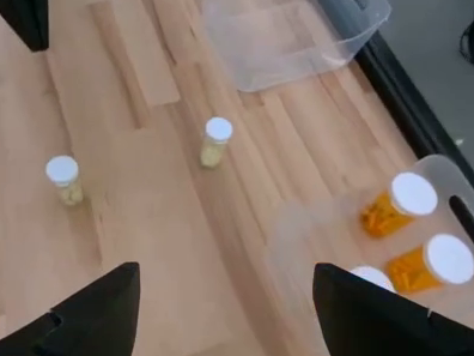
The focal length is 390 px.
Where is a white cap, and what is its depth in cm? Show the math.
Position in the image: (449, 257)
Endpoints: (430, 240), (470, 279)
Size in pixels = √((470 - 430)² + (279 - 240)²) = 56 px
Actual size ≈ 4.6 cm
Distance = focal length · actual size / size in pixels = 390 · 4.6 / 56 = 32.0 cm
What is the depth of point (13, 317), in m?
0.341
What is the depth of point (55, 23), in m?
0.484
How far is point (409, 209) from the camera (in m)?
0.355
